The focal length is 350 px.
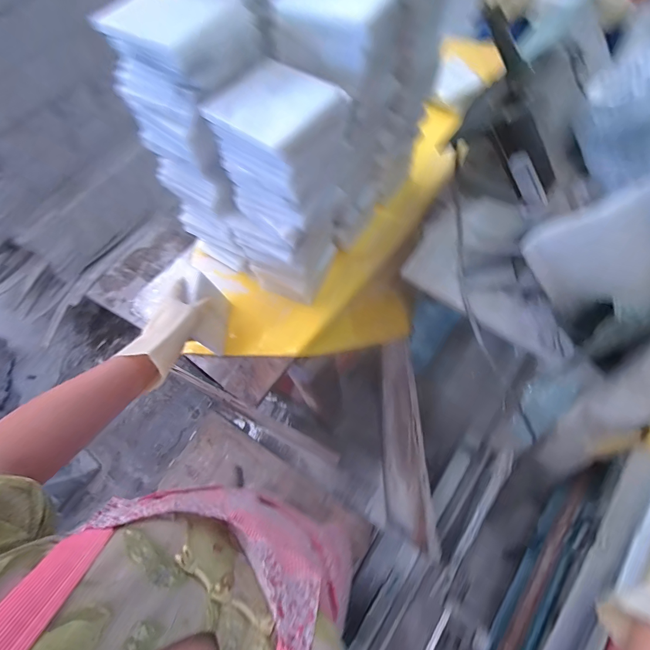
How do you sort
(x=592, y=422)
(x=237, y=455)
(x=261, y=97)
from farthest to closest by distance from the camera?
(x=237, y=455) > (x=592, y=422) > (x=261, y=97)

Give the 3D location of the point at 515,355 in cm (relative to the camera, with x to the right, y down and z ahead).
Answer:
(62.4, 9.9, 116.1)

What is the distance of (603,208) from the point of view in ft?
1.261

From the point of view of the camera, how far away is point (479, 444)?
3.364ft

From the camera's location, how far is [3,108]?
1.032m

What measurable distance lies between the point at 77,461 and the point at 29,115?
115.4 cm

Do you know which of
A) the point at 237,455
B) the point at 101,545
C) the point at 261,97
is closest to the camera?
the point at 101,545

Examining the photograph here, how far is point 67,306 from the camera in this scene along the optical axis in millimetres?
1294

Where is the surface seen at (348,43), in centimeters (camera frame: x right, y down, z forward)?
(2.3, -27.9, 35.2)

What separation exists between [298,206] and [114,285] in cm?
118.0

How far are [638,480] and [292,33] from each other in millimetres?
723

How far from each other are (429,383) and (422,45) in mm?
1137

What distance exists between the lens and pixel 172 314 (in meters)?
0.463

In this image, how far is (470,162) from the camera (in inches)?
28.92

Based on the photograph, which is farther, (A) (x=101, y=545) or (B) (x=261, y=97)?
(B) (x=261, y=97)

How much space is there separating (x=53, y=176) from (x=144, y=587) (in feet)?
4.835

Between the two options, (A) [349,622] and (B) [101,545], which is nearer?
(B) [101,545]

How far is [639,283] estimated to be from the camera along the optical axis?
0.414 meters

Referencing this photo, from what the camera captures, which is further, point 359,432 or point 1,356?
point 1,356

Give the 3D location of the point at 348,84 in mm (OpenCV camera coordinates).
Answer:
(25, -254, 375)

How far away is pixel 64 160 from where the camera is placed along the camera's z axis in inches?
48.48

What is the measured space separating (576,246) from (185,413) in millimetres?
1303

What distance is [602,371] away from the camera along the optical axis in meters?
0.529
